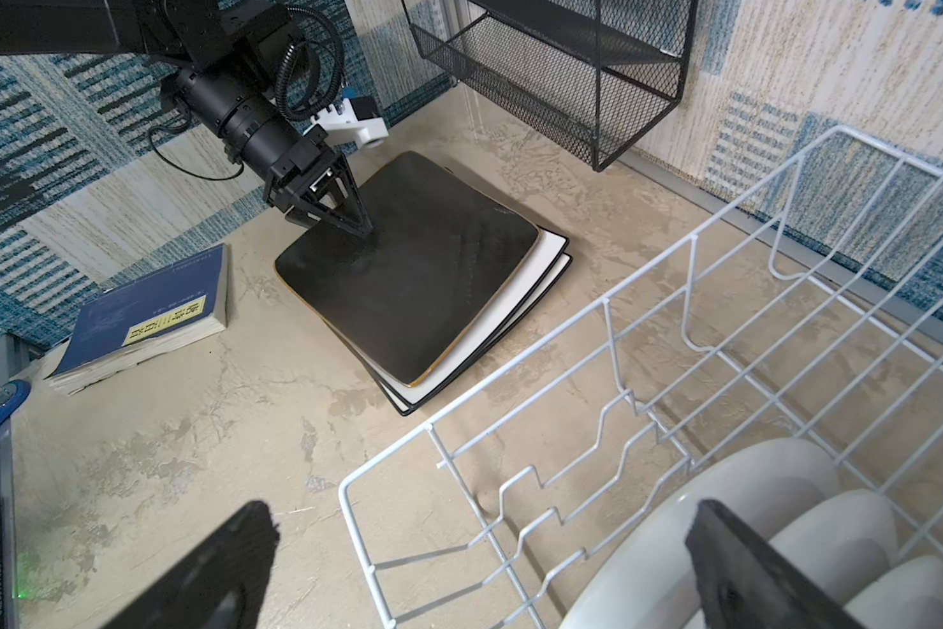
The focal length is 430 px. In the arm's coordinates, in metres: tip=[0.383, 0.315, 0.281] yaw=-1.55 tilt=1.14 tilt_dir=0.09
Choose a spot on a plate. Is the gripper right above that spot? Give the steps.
Plate: pixel (772, 480)
Where the gripper would land: (537, 612)
Gap right in the picture ≈ 0.099 m
Gap up in the picture ≈ 0.026 m
Picture right, in the arm's axes = (cos(yaw), sin(yaw)) = (cos(-1.55), sin(-1.55)) = (0.021, -1.000)
Picture up, in the arm's axes = (-sin(yaw), cos(yaw)) = (1.000, 0.021)
Move = gap right · picture right + gap up · picture up = 0.099 · (0.021, -1.000) + 0.026 · (1.000, 0.021) = (0.028, -0.098) m
Goal = tip + move = (0.383, 0.315) + (0.028, -0.098) = (0.411, 0.217) m
Length of the move = √(0.028² + (-0.098)²) = 0.102 m
Lined up (within 0.02 m)? 0.102 ≥ 0.02, so no
